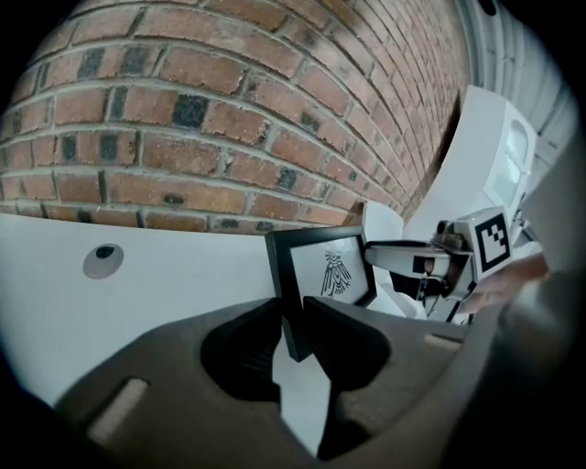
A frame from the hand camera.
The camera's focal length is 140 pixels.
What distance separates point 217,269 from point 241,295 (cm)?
4.8cm
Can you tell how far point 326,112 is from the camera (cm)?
19.5cm
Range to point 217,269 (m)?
0.165m
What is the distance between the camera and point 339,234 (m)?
0.142m
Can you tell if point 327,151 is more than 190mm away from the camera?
yes
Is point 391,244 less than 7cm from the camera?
no
